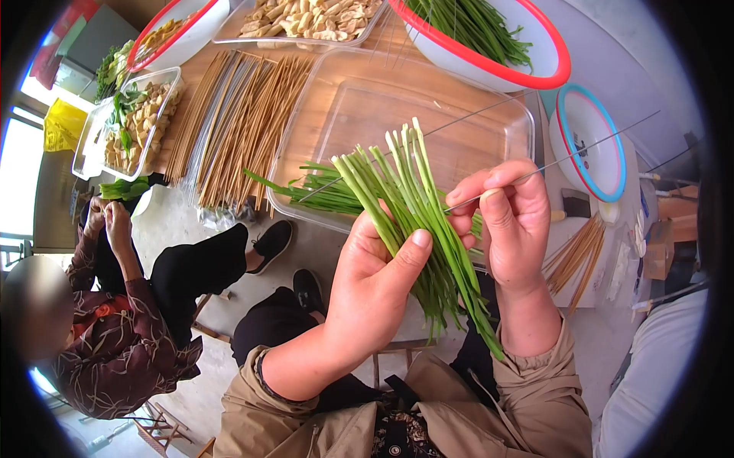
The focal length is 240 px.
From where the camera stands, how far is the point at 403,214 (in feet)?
0.545

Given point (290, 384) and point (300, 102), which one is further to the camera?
point (300, 102)

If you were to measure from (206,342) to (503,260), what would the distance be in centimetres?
117.5

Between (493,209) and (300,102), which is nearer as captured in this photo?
(493,209)

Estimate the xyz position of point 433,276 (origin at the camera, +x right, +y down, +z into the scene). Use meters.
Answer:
(0.066, 0.050, 0.193)

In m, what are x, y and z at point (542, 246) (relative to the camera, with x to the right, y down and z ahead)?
(0.144, 0.021, 0.141)

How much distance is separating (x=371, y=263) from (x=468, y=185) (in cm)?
9.1

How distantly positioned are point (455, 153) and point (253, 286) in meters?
0.811

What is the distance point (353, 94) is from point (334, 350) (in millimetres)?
363

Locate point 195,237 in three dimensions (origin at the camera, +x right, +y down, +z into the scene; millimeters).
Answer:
(-708, 76, 855)

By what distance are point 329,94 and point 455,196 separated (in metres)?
0.303

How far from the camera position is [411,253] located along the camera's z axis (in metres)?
0.164

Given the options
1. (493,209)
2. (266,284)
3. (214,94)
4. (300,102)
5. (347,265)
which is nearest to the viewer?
(493,209)

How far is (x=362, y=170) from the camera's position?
0.152m

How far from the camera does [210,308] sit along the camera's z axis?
31.63 inches

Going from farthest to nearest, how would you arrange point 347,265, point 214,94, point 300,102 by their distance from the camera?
point 214,94 > point 300,102 > point 347,265

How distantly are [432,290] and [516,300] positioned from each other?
92 mm

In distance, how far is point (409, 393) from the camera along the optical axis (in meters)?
0.289

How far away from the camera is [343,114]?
35.0cm

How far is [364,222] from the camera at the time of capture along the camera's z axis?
0.581 ft

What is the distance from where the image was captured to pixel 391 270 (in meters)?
0.162

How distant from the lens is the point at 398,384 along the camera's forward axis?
1.075 feet

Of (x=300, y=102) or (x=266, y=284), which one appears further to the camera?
(x=266, y=284)
